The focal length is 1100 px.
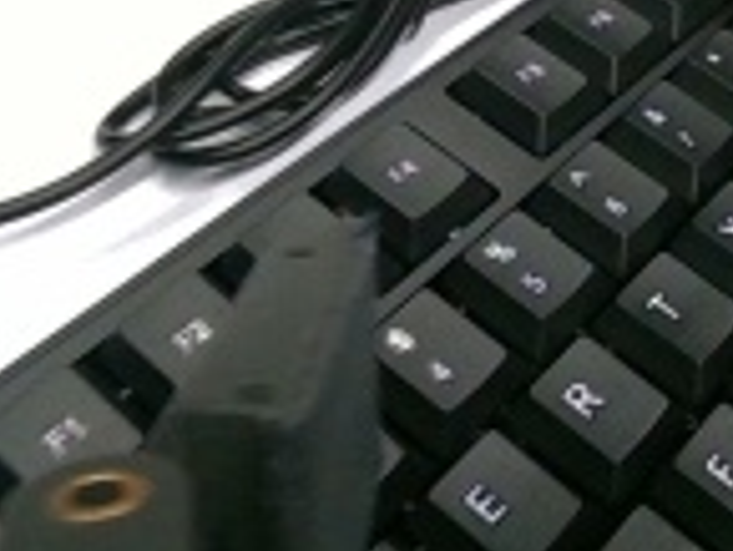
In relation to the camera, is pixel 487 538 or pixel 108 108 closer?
pixel 487 538

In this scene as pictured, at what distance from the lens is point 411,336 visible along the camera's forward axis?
135 mm

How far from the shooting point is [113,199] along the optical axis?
0.17 metres

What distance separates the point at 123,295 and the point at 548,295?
0.174 ft

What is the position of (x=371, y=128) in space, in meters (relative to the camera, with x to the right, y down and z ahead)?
(0.001, -0.021, 0.159)

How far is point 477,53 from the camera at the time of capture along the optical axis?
0.17 metres

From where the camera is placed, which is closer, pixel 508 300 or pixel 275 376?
pixel 275 376

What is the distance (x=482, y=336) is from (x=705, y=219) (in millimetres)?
39

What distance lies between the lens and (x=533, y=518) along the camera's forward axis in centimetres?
12.2

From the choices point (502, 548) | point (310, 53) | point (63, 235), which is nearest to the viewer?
point (502, 548)

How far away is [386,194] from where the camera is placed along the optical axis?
0.484ft

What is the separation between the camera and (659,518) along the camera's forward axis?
0.12 metres

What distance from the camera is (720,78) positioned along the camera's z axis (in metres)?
0.17

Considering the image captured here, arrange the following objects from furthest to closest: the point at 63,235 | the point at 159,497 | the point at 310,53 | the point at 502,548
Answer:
the point at 310,53, the point at 63,235, the point at 502,548, the point at 159,497

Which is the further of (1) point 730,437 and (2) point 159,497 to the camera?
(1) point 730,437

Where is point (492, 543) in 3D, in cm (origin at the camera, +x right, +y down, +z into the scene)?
(1.4, 2.9, 12.0)

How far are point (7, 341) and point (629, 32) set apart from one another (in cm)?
10.4

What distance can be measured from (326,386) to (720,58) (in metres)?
0.12

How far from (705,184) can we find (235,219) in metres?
0.07

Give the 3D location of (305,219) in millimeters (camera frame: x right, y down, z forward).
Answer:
(-7, -7, 144)

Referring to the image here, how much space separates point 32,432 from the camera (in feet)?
0.41

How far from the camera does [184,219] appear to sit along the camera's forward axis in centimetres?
17.1

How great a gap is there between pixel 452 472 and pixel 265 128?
7.1cm
